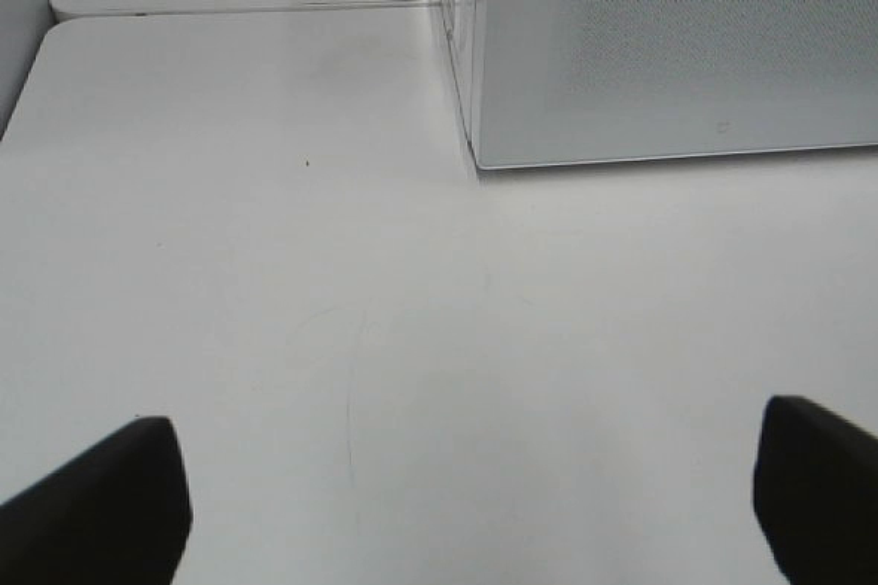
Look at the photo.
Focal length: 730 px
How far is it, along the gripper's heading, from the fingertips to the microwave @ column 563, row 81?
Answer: ~0.403 metres
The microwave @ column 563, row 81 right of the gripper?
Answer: yes
